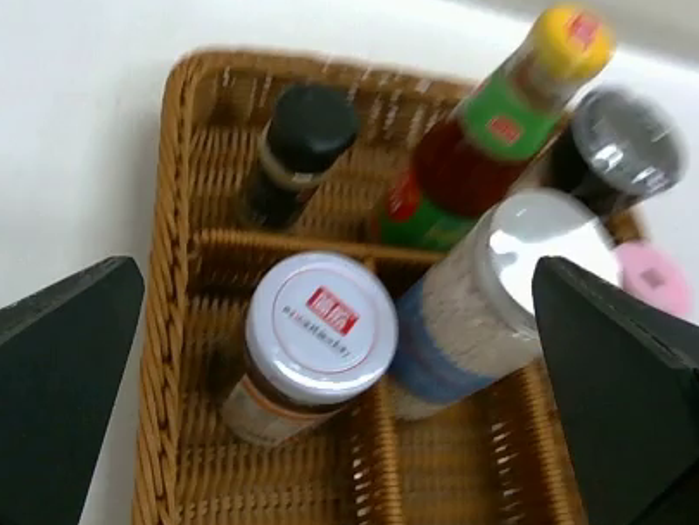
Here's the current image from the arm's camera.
Can I get the width of the white-capped jar located at (320, 322)?
roughly 5.6 cm

Can I get the width of the gold lid located at (572, 42)?
roughly 3.2 cm

What's the biggest dimension of the white-capped jar located at (320, 322)?
roughly 8.3 cm

Pick the nearer of the white-capped jar located at (320, 322) and the wicker tray located at (454, 506).
the white-capped jar

Find the depth of the silver-lidded jar located at (615, 158).
roughly 32.7 cm

